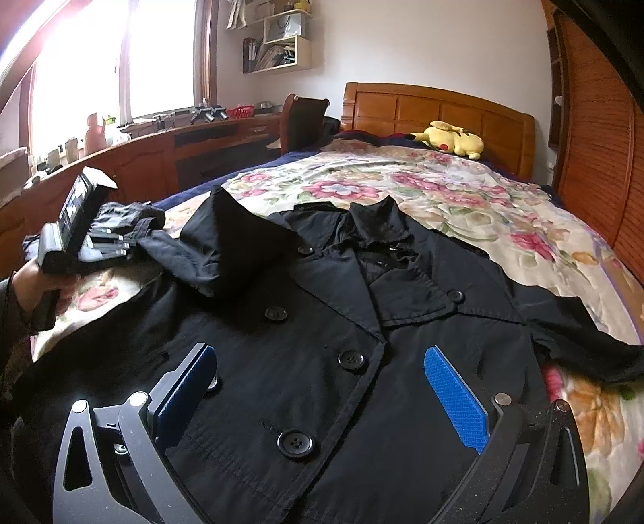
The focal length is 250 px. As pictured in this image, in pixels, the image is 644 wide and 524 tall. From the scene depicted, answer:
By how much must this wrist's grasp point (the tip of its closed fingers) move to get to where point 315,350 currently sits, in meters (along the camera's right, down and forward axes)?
(-0.004, 0.030, 0.079)

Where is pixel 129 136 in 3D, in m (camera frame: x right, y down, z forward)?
(-0.887, -0.634, 0.772)

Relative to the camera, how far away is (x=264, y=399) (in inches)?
6.40

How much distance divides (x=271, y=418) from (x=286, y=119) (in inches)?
49.15

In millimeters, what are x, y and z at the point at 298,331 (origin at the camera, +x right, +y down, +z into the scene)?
(-19, 54, 228)

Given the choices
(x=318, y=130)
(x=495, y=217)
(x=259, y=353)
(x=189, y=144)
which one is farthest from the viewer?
(x=318, y=130)

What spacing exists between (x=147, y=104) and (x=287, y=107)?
1.00 m

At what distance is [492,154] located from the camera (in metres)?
1.19

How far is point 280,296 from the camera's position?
10.62 inches

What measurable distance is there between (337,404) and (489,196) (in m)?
0.88

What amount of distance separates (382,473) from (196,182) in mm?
1476

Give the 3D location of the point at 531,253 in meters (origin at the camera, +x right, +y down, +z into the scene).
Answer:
(0.428, -0.040, 0.367)

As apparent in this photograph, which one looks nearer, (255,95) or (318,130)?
(318,130)

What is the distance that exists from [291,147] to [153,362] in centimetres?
124.7

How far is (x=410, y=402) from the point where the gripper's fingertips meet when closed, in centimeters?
9.7

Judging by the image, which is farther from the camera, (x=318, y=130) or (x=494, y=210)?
(x=318, y=130)

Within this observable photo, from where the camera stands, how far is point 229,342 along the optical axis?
0.21 meters

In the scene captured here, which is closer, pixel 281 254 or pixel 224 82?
pixel 281 254

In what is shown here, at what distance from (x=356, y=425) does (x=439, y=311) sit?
0.16 m

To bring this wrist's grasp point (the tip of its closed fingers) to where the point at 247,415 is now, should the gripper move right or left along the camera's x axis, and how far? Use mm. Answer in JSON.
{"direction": "left", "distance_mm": 51}

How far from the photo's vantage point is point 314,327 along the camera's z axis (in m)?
0.23

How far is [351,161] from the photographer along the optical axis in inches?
38.46

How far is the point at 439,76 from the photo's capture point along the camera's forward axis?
1.16 meters

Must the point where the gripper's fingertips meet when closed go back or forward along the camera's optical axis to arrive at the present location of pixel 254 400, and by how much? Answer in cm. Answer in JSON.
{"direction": "forward", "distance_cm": 3.2}

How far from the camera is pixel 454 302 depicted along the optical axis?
0.836 ft

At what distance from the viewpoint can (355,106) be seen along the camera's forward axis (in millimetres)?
1475

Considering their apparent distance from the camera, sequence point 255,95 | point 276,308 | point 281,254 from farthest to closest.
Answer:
point 255,95 > point 281,254 > point 276,308
